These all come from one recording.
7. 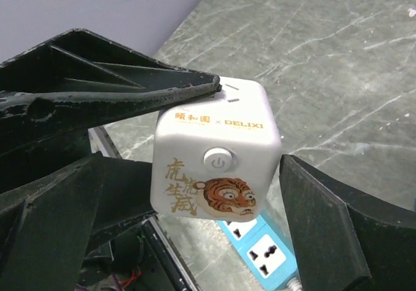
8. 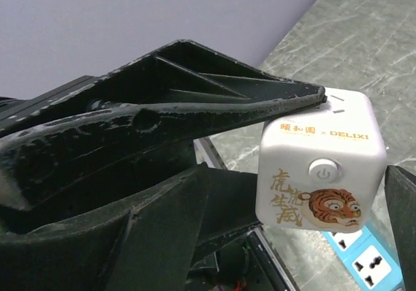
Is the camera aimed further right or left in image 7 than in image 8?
right
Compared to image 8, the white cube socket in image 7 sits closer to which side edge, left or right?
left
